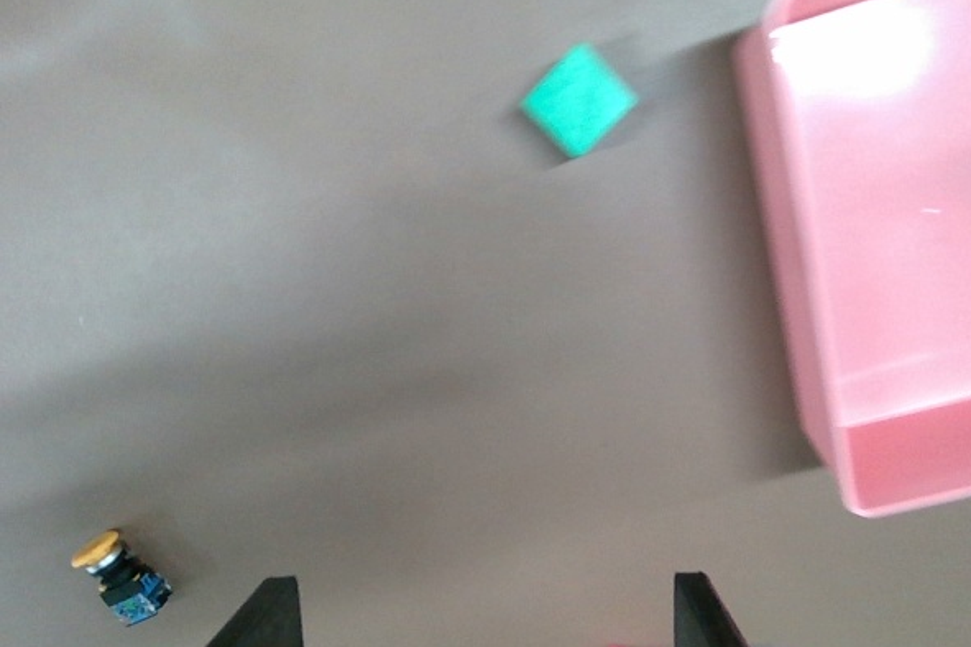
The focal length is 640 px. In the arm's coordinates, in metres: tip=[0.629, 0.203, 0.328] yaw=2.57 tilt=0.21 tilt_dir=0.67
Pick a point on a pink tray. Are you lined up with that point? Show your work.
Pink tray: pixel (896, 73)
Where the gripper would land: (539, 297)
Error right in the image: about 0.235 m
Error up in the image: about 0.151 m
Image right, in the arm's axes = (cos(yaw), sin(yaw)) = (cos(2.57), sin(2.57)) = (-0.841, 0.541)
Image up, in the arm's axes = (-sin(yaw), cos(yaw)) = (-0.541, -0.841)
Move = error right * image right + error up * image up = 0.235 * (-0.841, 0.541) + 0.151 * (-0.541, -0.841) = (-0.279, 0.000) m
New position = tip + move = (0.629, 0.203) + (-0.279, 0.000) = (0.350, 0.203) m
Distance to move = sqrt((-0.279)^2 + 0.000^2) = 0.279 m
Lined up (within 0.02 m)? 0.279 >= 0.02, so no
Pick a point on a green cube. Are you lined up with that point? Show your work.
Green cube: pixel (582, 100)
Where the gripper would land: (539, 297)
Error right in the image: about 0.029 m
Error up in the image: about 0.133 m
Image right, in the arm's axes = (cos(yaw), sin(yaw)) = (cos(2.57), sin(2.57)) = (-0.841, 0.541)
Image up, in the arm's axes = (-sin(yaw), cos(yaw)) = (-0.541, -0.841)
Move = error right * image right + error up * image up = 0.029 * (-0.841, 0.541) + 0.133 * (-0.541, -0.841) = (-0.096, -0.096) m
New position = tip + move = (0.629, 0.203) + (-0.096, -0.096) = (0.533, 0.107) m
Distance to move = sqrt((-0.096)^2 + (-0.096)^2) = 0.136 m
Lined up (within 0.02 m)? 0.136 >= 0.02, so no
